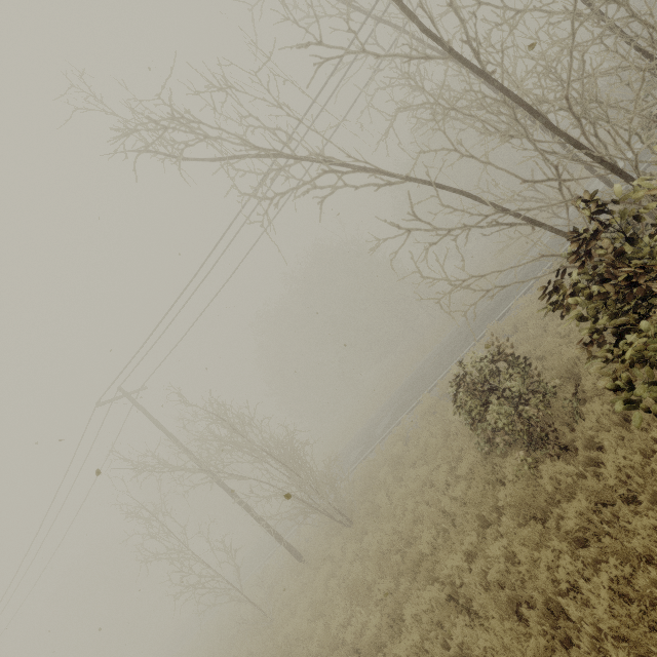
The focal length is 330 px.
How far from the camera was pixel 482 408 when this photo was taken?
738 cm

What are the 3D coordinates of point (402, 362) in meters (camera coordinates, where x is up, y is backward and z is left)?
(-3.33, -31.77, -7.20)

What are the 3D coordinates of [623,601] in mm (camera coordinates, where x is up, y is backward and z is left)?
(-3448, -4156, -3734)

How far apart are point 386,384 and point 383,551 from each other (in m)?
20.5

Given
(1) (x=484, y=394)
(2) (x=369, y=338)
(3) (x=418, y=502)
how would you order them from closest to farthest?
(1) (x=484, y=394), (3) (x=418, y=502), (2) (x=369, y=338)

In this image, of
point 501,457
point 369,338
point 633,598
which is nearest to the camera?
point 633,598

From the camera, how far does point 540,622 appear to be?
190 inches

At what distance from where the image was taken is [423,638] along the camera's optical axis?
636 cm

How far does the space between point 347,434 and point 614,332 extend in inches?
1144

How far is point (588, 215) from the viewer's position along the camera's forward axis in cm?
379

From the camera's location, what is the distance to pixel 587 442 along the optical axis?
6.46 m

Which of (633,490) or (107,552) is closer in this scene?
(633,490)

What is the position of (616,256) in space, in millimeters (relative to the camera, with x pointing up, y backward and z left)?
(870, -3947, -3460)

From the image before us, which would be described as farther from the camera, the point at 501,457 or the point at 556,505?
the point at 501,457

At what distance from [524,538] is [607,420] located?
267 centimetres

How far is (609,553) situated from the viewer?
4516 mm

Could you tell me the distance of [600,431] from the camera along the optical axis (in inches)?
237

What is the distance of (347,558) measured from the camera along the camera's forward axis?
10.9 meters

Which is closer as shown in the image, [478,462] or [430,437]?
[478,462]
